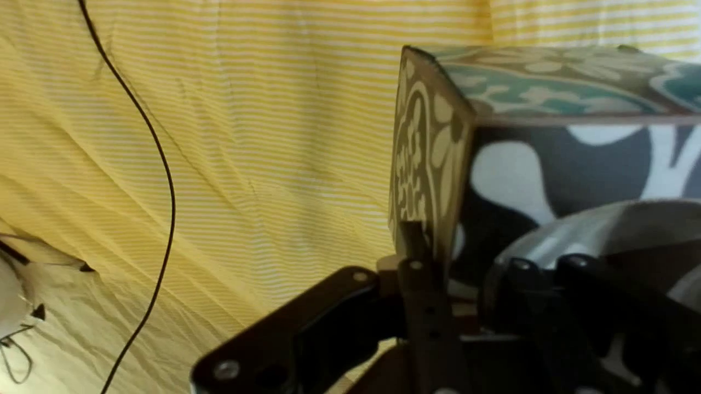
distance camera to pixel (320, 27): 36 cm
nearer of pixel (153, 244) and pixel (225, 110): Pixel (225, 110)
farther from viewpoint pixel (219, 90) vs pixel (59, 148): Pixel (59, 148)
